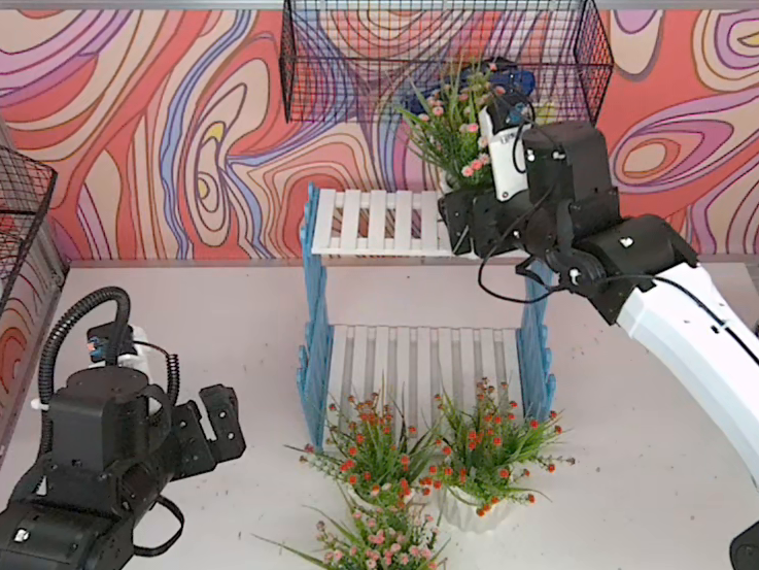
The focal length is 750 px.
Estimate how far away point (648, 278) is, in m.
0.56
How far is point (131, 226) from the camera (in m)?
1.21
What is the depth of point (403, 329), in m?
1.12
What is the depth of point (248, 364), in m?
1.09
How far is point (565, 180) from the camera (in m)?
0.60
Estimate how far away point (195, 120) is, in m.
1.07
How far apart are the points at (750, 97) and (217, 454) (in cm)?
87.9
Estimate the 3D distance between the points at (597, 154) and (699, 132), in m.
0.59
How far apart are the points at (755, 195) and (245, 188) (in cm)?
79.2
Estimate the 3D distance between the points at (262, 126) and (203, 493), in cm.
51.9
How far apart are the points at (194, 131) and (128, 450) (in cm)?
66.5
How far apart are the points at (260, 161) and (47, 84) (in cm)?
29.8
